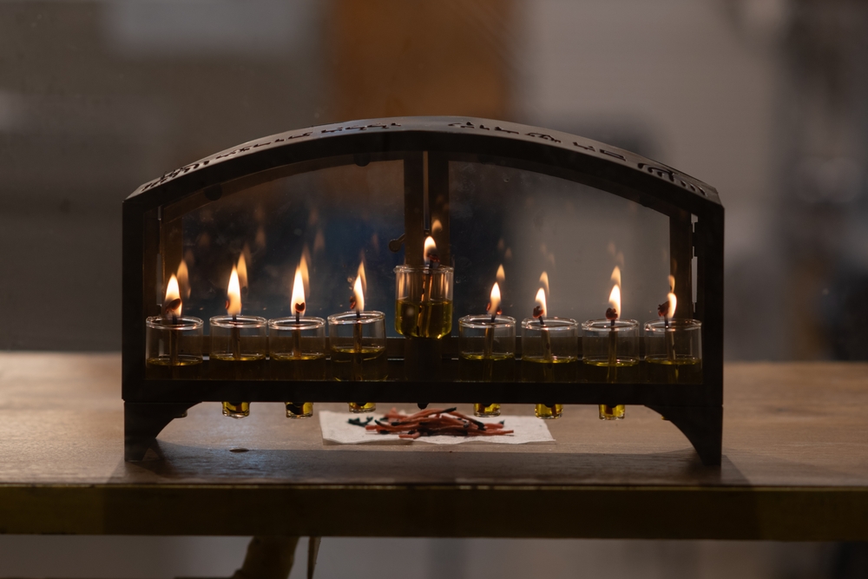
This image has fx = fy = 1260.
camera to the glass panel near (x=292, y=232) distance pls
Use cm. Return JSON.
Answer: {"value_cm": 77.0}
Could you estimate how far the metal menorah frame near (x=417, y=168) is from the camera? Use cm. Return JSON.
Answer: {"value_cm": 74.8}
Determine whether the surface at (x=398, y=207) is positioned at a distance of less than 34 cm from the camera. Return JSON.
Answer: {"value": false}
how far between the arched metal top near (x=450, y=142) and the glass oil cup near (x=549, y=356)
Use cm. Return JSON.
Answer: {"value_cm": 13.9}
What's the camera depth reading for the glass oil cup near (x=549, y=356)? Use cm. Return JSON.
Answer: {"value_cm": 74.6}
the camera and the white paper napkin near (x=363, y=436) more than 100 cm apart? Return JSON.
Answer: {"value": false}
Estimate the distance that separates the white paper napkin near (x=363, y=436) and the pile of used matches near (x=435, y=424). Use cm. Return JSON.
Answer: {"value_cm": 5.0}
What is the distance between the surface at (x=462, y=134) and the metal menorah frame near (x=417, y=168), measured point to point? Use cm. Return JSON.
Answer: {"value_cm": 4.0}
